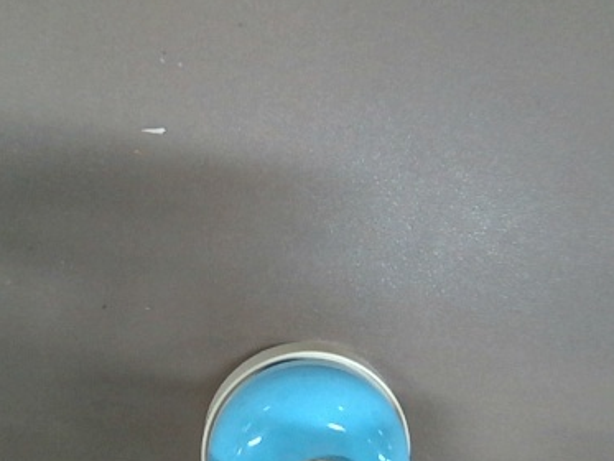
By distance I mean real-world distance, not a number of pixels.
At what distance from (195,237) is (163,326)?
1.15 inches

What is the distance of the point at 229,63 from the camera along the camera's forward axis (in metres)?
0.20

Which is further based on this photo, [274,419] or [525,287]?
[525,287]

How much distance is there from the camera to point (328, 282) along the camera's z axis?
0.20 m

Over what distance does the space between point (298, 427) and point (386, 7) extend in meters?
0.13

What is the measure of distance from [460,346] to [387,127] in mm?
74

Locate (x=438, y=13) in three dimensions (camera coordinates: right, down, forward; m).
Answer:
(0.041, -0.067, 0.200)

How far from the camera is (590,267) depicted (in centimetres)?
20.6

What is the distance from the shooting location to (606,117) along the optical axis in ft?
0.67

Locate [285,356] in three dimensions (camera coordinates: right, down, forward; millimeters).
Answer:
(-6, 38, 190)

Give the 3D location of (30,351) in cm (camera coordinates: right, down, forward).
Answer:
(-8.5, 3.7, 19.4)

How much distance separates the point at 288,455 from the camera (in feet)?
0.54

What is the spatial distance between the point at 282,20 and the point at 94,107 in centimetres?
6.2

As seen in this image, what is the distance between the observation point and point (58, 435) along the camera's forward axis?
195 mm

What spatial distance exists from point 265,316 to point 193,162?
0.173 ft

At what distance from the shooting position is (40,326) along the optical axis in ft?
0.64

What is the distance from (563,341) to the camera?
8.11 inches

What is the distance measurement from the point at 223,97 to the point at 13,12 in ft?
0.21

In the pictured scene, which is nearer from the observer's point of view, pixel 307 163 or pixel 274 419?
pixel 274 419

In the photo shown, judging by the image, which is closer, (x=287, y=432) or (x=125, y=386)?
(x=287, y=432)

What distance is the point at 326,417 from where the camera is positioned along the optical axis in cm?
17.1
